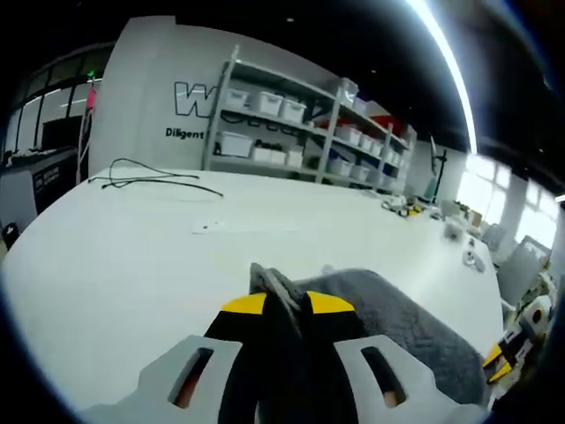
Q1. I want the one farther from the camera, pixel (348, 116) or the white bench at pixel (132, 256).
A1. Pixel (348, 116)

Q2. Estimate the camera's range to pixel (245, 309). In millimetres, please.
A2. 87 millimetres

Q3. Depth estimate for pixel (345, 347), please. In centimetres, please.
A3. 5.5 centimetres

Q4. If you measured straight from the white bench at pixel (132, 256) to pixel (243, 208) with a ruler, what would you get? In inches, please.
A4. 13.0 inches

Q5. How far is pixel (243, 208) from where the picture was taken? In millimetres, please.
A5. 507 millimetres

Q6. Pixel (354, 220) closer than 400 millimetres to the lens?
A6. No

